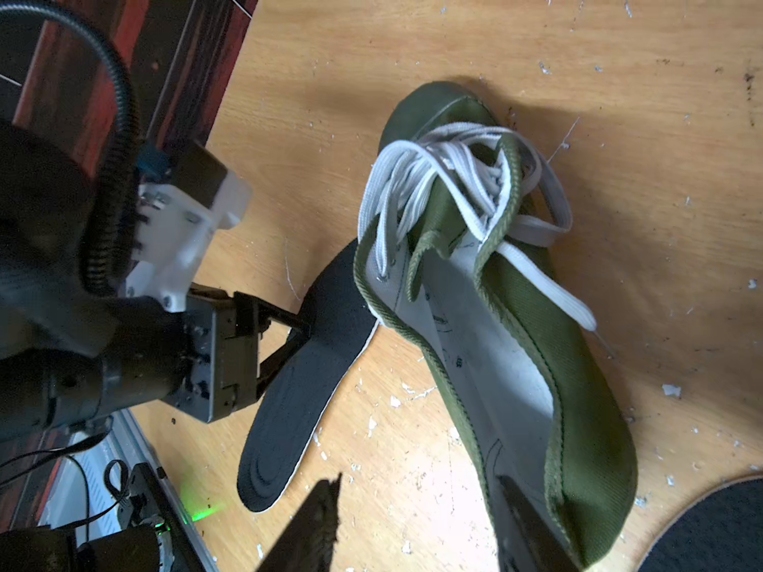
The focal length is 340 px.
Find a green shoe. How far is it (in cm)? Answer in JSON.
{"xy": [417, 284], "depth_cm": 17.2}
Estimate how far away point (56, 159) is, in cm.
10.8
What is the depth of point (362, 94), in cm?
30.6
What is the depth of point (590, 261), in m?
0.190
